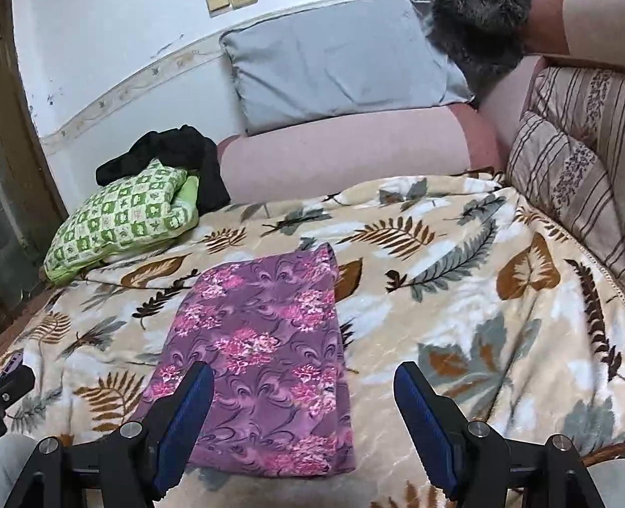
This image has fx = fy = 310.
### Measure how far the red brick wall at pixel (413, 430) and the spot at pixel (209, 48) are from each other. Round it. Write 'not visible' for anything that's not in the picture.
not visible

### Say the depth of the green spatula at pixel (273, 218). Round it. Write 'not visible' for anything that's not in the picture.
not visible

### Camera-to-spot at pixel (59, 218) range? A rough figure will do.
approximately 1049mm

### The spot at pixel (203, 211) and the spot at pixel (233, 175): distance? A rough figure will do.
approximately 120mm

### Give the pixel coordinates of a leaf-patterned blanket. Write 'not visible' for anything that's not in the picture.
(472, 322)

